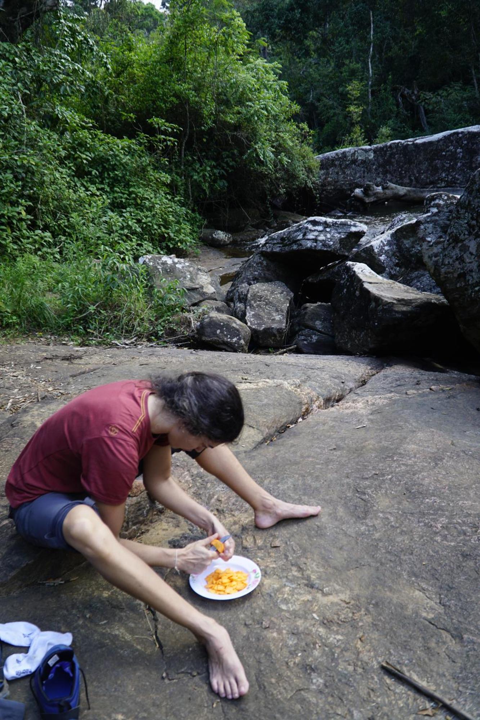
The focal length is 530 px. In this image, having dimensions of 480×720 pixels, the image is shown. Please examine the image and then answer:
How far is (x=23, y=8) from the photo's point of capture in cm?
703

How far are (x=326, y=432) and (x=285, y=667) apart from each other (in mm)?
1588

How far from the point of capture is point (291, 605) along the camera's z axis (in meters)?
1.77

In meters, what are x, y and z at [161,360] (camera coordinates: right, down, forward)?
(-0.63, 0.00, 4.20)

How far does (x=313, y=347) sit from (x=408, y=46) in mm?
17052

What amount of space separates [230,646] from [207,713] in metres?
0.18

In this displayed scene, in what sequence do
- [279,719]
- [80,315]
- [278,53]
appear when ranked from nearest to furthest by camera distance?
1. [279,719]
2. [80,315]
3. [278,53]

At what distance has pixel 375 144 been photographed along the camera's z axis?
52.2 feet

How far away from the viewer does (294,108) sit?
456 inches

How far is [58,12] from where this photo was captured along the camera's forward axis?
727cm

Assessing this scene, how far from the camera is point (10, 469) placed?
2348mm

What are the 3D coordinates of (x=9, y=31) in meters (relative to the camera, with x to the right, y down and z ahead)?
(-3.16, -4.49, 7.20)

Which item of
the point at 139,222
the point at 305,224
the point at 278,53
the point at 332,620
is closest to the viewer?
the point at 332,620

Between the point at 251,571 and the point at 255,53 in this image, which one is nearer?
the point at 251,571

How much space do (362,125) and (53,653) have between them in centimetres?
1908

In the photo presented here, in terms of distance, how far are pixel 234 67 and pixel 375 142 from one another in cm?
838

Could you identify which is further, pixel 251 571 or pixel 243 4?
pixel 243 4

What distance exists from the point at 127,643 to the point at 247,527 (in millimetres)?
717

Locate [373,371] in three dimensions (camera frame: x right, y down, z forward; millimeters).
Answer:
(1077, 95, 4254)

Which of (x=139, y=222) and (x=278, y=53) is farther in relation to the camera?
(x=278, y=53)

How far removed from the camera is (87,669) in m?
1.53

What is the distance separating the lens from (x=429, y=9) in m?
16.5

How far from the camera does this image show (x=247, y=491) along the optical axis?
214 cm
